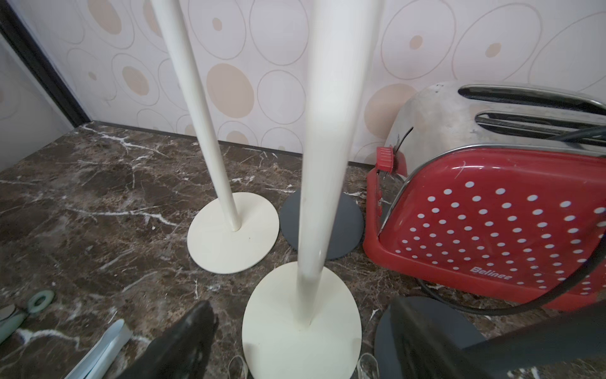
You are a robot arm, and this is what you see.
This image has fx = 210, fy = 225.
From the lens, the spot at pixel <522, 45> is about 30.9 centimetres away.
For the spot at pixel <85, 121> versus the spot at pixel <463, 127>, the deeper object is the spot at pixel <85, 121>.
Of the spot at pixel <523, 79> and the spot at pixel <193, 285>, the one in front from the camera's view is the spot at pixel <193, 285>.
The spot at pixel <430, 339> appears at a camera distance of 6.8 centimetres.
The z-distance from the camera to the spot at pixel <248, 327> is 24.7 centimetres.
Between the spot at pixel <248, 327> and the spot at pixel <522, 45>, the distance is 52.2 centimetres.
